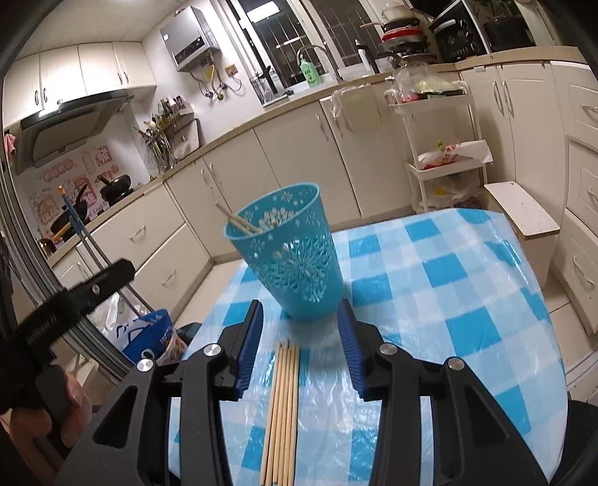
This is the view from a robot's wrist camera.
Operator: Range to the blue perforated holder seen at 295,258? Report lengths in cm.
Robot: 25.0 centimetres
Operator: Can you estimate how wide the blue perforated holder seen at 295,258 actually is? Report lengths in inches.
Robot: 4.2 inches
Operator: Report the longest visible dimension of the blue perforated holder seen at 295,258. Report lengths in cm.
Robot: 18.8 centimetres
